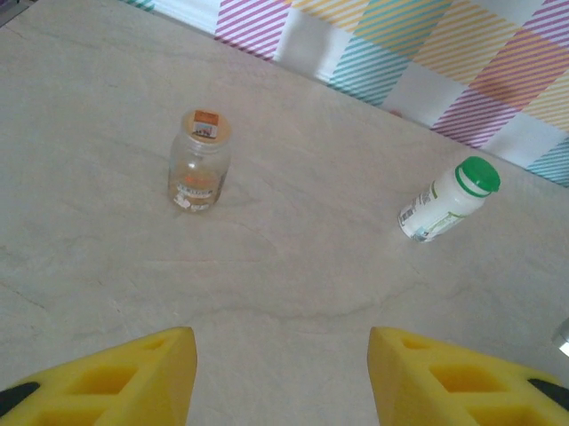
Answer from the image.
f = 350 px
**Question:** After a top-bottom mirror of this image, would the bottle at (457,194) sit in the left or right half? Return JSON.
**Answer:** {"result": "right"}

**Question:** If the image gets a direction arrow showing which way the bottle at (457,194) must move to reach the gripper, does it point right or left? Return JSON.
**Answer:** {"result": "left"}

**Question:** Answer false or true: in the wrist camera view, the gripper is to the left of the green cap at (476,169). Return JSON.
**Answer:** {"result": "true"}

